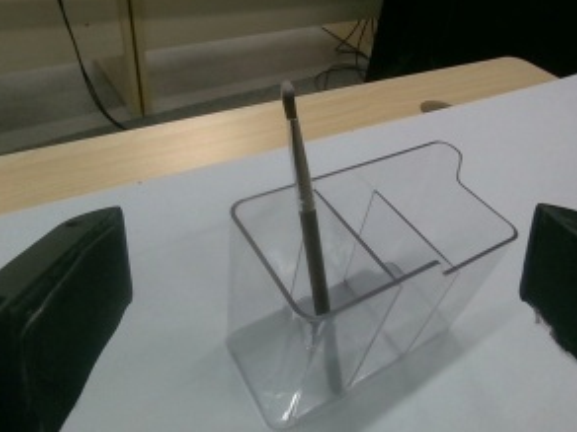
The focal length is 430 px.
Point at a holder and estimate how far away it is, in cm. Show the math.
Position in the image: (413, 237)
Opposite edges: (227, 335), (471, 193)
Span in the image = sqrt((471 - 227)^2 + (335 - 193)^2) = 282 px
Physical span: about 14.6 cm
Distance = focal length * physical span / span in the image = 430 * 14.6 / 282 = 22.3 cm
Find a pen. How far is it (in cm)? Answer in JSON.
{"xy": [313, 249], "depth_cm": 18.9}
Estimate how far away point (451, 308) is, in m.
0.222
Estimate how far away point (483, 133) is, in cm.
43.3
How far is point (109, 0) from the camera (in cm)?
121.2
